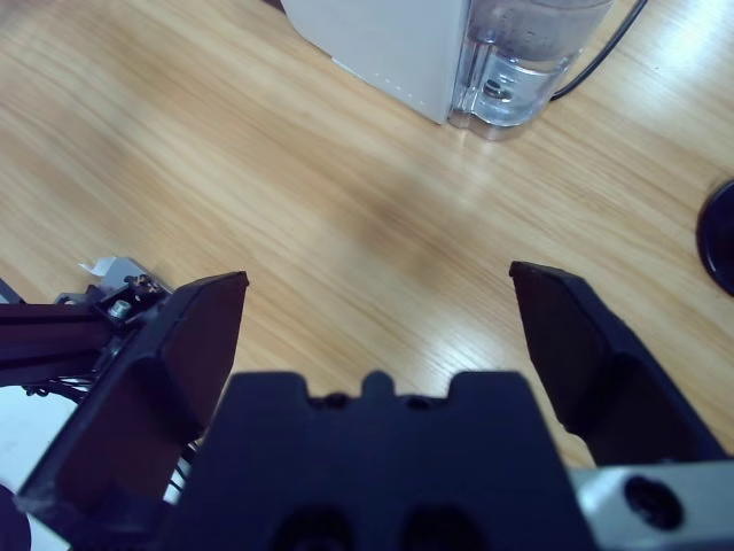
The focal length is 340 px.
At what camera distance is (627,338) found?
0.250 ft

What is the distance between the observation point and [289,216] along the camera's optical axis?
0.32 meters

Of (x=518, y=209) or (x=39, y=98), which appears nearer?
(x=518, y=209)

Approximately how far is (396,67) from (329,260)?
16.7cm

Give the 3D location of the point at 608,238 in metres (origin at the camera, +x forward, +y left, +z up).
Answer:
(0.291, -0.199, 0.046)

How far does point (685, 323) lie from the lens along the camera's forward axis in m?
0.28

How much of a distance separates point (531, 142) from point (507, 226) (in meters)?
0.08

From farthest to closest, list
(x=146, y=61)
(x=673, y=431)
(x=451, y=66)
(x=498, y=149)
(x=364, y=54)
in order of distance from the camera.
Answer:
1. (x=146, y=61)
2. (x=498, y=149)
3. (x=364, y=54)
4. (x=451, y=66)
5. (x=673, y=431)

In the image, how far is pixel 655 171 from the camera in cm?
28.9

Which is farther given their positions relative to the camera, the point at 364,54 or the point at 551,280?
the point at 364,54

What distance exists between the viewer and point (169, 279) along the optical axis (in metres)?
0.33

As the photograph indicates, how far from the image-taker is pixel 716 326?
0.28m

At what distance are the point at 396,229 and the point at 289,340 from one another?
14.2cm

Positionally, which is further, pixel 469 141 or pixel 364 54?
pixel 469 141

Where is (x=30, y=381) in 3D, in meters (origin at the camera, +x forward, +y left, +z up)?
(0.232, 0.243, -0.064)

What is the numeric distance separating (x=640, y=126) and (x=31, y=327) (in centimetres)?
49.9

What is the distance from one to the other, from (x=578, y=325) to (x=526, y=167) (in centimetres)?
26.0

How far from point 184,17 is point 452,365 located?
1.446 feet

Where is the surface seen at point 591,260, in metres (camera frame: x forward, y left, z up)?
(0.292, -0.184, 0.027)

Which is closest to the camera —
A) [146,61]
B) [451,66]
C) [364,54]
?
[451,66]

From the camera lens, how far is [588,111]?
0.977 feet

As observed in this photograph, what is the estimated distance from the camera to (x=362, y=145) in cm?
31.8

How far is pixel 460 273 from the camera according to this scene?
30.3cm
